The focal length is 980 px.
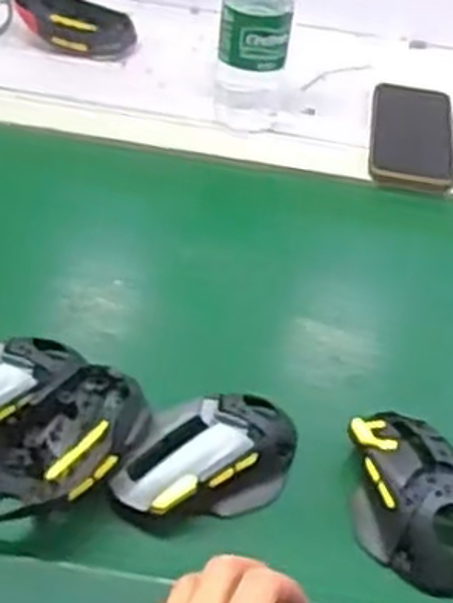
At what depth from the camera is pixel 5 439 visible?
23.48 inches

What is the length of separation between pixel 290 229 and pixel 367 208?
0.238 ft

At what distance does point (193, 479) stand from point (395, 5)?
763 millimetres

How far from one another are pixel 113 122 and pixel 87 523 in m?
0.411

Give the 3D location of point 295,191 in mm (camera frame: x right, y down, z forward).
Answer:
(61, -98, 863)

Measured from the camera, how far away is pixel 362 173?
2.785ft

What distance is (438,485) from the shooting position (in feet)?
1.896

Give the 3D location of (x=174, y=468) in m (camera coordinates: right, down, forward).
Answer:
(-0.028, 0.093, 0.580)

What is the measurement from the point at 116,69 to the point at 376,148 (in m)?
0.261

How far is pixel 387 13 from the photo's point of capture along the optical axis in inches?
45.19

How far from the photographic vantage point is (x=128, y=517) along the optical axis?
0.587 meters

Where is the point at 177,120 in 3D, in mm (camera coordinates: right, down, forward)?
(-44, -165, 883)

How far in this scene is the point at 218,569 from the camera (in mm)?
501

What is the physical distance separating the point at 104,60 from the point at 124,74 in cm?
2.9

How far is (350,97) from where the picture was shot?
928 millimetres

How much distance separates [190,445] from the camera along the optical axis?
584 millimetres

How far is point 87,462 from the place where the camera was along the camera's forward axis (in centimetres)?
57.1
